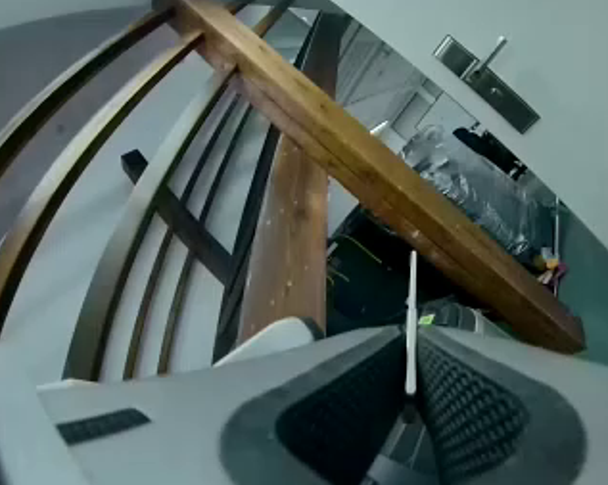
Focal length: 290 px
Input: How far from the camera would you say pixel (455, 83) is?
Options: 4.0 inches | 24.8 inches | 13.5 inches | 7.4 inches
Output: 24.8 inches
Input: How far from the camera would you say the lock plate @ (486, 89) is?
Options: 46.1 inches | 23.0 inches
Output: 23.0 inches
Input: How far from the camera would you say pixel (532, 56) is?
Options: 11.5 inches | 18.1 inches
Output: 18.1 inches
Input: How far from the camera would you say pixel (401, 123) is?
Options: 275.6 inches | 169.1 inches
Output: 169.1 inches
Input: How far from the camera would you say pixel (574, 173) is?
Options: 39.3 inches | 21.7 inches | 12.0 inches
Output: 21.7 inches
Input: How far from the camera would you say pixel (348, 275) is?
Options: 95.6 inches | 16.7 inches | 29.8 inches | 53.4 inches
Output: 53.4 inches
